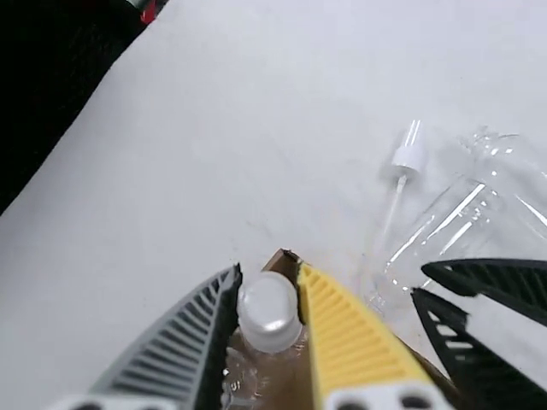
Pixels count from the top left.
(1) Tell me the distance between the camera and the white worktop near 257,127.
Solution: Approx. 35.8 cm.
(2) Tell me the distance between the camera and the capped bottle near 269,318.
Solution: Approx. 12.1 cm.
(3) Tell me the distance between the camera and pixel 179,22.
Solution: Approx. 41.9 cm.
(4) Tell me the distance between the camera and pixel 241,134.
Solution: Approx. 35.9 cm.
(5) Tell me the distance between the camera and pixel 533,228.
Solution: Approx. 28.5 cm.
